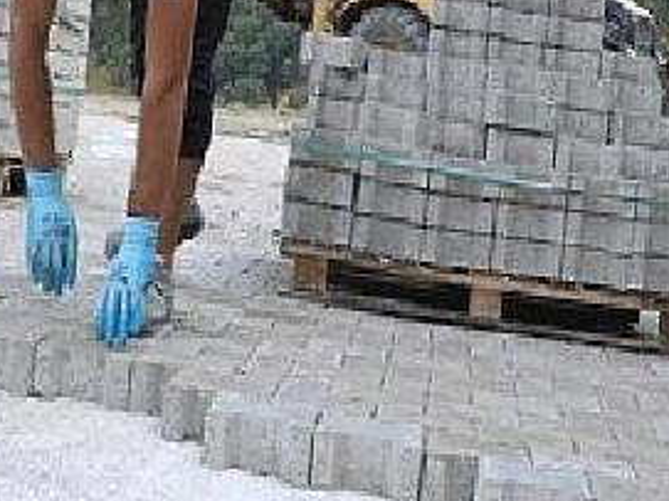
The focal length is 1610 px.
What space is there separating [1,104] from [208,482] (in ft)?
14.5

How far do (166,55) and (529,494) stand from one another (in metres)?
1.47

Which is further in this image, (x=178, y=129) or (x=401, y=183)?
(x=401, y=183)

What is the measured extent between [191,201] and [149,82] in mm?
1003

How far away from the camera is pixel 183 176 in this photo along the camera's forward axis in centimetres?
458

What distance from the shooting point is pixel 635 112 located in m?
5.33

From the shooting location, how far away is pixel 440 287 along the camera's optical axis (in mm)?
5788

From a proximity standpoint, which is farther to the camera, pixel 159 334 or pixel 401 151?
pixel 401 151

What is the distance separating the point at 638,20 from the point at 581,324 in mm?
9473

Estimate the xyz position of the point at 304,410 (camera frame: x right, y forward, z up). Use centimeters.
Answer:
(-6, 328, -33)

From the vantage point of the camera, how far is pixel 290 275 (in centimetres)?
602

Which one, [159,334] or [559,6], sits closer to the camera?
[159,334]

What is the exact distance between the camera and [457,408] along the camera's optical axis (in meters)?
3.60

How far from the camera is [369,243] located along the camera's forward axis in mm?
5415

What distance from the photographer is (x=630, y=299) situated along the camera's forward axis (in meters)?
5.29

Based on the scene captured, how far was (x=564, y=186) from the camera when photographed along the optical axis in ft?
17.3

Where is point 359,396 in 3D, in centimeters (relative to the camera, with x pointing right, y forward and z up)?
(6, 358, -32)

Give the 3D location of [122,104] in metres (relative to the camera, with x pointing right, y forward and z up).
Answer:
(-2.85, 21.80, 1.96)

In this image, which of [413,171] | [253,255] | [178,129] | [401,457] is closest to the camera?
[401,457]

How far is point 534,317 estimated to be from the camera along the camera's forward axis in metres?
5.75

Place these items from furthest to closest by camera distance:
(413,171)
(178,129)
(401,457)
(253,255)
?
(253,255)
(413,171)
(178,129)
(401,457)

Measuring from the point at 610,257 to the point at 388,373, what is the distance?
1541 millimetres

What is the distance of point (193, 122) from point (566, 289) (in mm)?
1464
